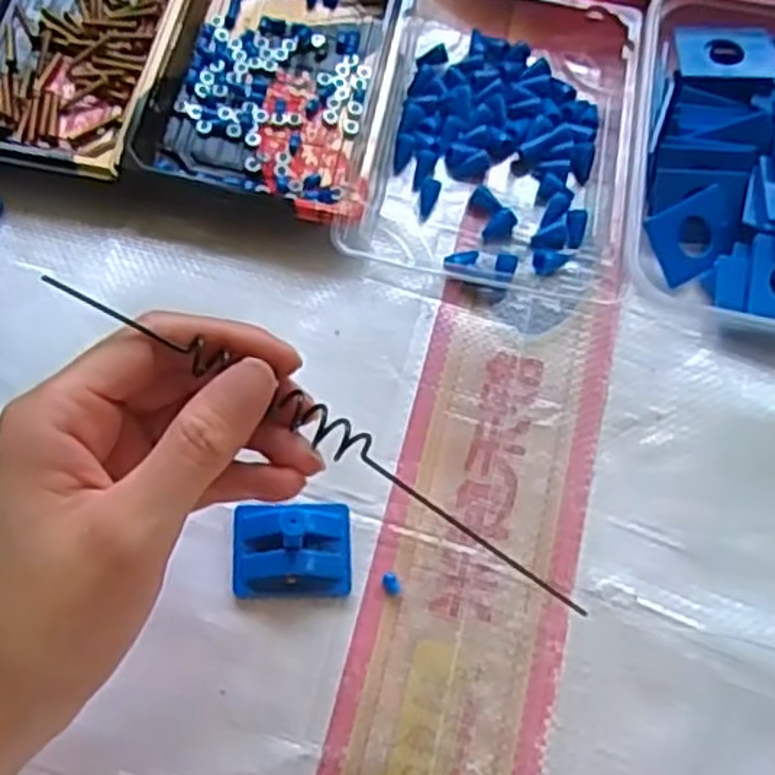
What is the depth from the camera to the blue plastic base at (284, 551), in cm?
33.7
